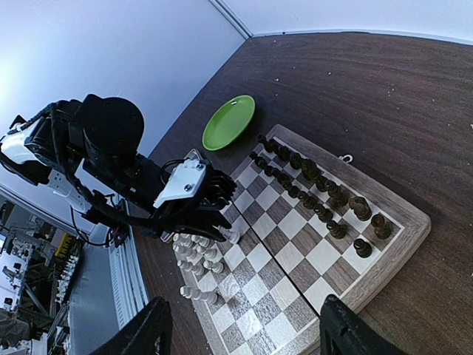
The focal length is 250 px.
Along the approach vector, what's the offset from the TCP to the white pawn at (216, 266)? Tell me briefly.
18.7 cm ahead.
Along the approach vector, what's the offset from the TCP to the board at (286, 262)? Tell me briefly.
14.7 cm ahead.
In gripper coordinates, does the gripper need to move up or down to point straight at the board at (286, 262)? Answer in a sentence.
You'd move down.
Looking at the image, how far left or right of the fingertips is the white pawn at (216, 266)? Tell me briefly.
Should be 3.5 cm to the left.
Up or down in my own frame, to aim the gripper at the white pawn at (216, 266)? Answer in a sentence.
Shift down.
